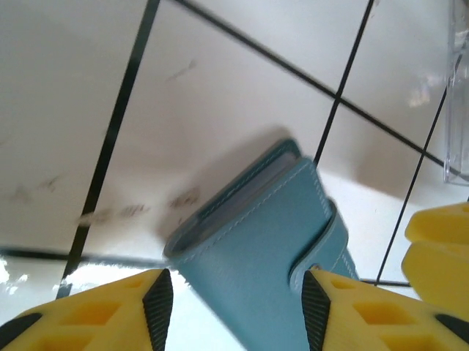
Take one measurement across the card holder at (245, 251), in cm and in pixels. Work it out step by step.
Actual size: about 7.6 cm
Opposite edges: (215, 313), (335, 206)
Size in pixels = sqrt((335 - 215)^2 + (313 - 206)^2) = 161 px
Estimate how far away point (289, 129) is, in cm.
14.0
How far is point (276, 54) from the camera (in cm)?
12.8
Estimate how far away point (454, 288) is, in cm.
9.9
